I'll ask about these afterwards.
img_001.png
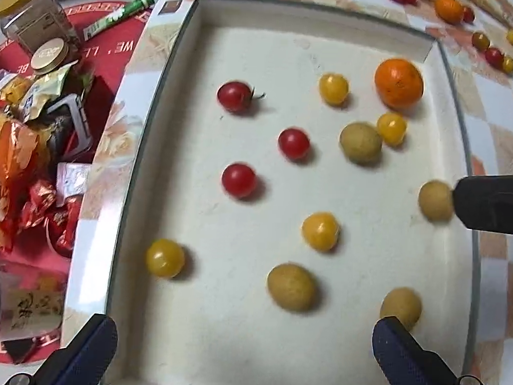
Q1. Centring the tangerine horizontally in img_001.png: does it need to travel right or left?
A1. left

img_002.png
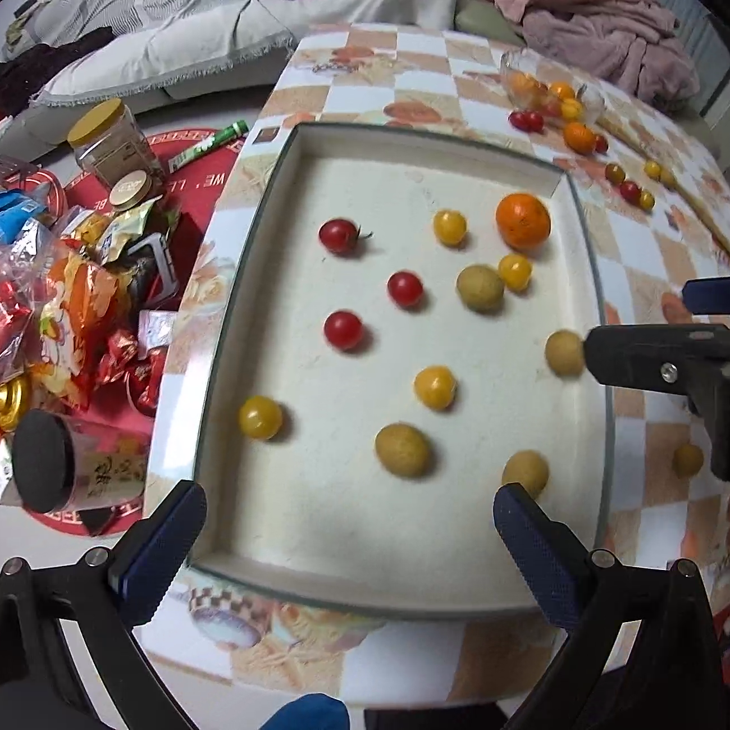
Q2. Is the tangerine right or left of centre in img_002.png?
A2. right

